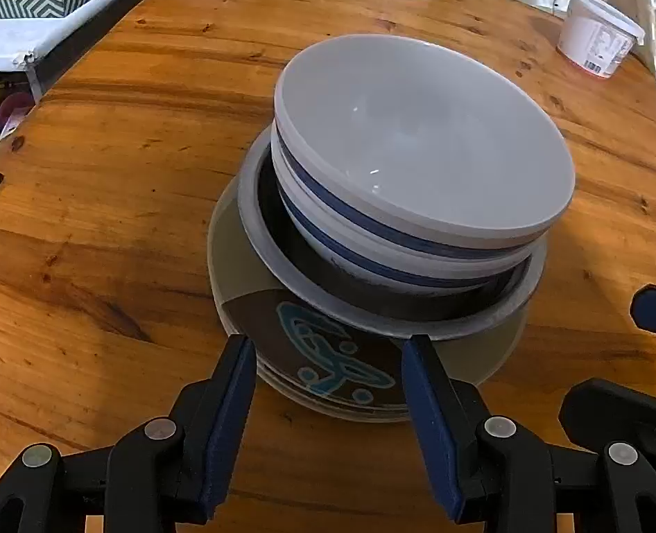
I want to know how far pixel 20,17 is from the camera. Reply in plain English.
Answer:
Somewhere near 0.339 m.
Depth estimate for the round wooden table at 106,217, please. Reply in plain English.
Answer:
Somewhere near 0.213 m.
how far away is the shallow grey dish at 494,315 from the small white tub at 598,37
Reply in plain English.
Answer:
Around 0.477 m, point to point.
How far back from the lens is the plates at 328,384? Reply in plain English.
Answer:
Roughly 0.149 m.
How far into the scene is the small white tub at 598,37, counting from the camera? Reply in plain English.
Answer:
I'd say 0.392 m.
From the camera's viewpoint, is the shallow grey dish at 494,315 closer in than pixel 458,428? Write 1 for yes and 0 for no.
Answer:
0
